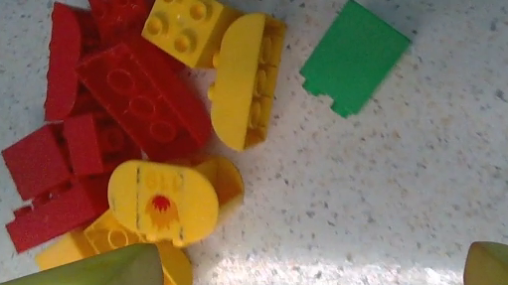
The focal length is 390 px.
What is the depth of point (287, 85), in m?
0.20
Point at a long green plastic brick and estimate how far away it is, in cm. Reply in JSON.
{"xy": [359, 50], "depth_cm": 16.2}
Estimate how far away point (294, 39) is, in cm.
20.0
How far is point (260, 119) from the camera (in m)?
0.20
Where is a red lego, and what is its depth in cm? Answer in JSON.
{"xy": [37, 160], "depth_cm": 21.0}
